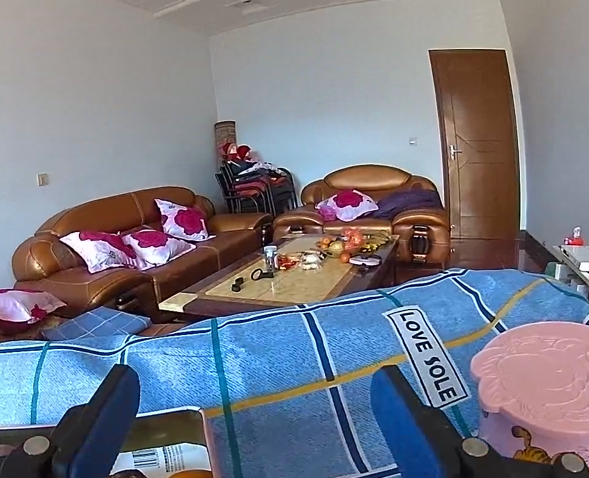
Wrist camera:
Between the spot at (323, 49) and the spot at (149, 352), the one that comes first in depth is the spot at (149, 352).
The spot at (108, 255) appears at a camera distance of 200 centimetres.
The image puts the spot at (491, 73) at a depth of 345 centimetres.
